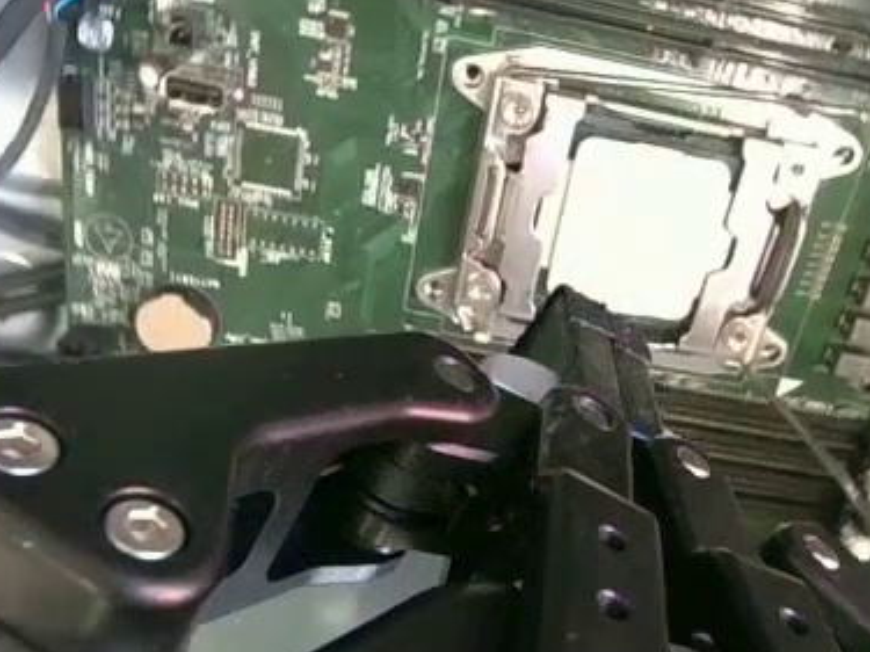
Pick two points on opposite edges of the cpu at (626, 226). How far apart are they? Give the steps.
True size ≈ 4.3 cm
Edge pixels: (563, 211), (726, 250)
Apparent size = √((726 - 563)² + (250 - 211)²) = 168 px
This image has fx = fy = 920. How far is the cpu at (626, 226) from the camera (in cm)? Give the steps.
Depth = focal length · true size / apparent size = 920 · 4.3 / 168 = 23.5 cm
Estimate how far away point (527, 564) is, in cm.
9.2
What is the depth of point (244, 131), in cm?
22.7
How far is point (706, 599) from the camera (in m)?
0.103
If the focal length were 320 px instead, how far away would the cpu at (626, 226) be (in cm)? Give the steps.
Depth = focal length · true size / apparent size = 320 · 4.3 / 168 = 8.2 cm
